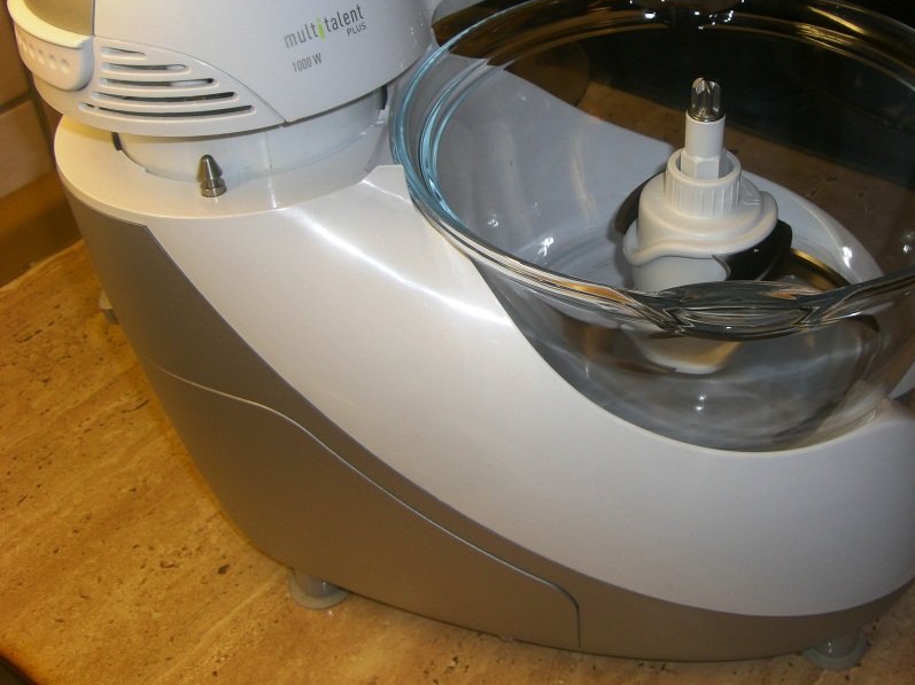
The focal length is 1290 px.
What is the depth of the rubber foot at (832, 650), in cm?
53.9
